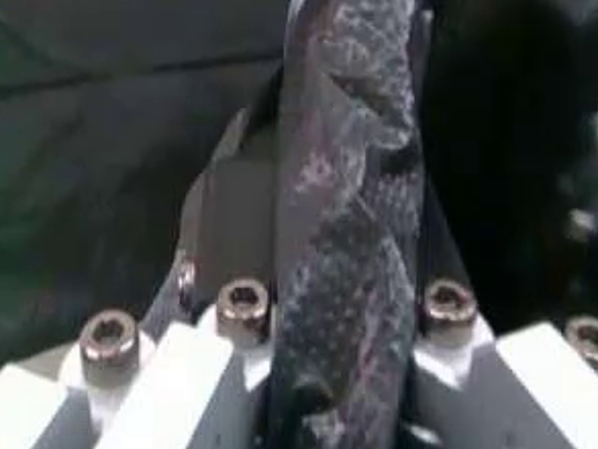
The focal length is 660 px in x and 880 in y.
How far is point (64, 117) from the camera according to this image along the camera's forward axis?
0.346 meters

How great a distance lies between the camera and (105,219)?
37.0cm

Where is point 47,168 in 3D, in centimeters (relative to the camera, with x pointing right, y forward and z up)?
(-13.7, 34.9, 2.3)

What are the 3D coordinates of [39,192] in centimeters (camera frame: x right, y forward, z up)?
(-14.2, 35.0, 1.3)

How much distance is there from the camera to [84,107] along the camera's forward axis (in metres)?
0.350

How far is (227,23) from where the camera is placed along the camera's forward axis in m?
0.372

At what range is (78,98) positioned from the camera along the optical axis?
0.347m

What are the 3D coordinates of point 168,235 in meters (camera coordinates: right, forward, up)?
(-0.078, 0.389, -0.005)

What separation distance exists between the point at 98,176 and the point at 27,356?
0.087 m

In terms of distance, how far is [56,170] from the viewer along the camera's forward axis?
0.351 metres

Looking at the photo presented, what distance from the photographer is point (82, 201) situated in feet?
1.187

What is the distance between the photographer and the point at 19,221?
0.349 meters

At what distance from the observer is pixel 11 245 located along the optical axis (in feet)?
1.149
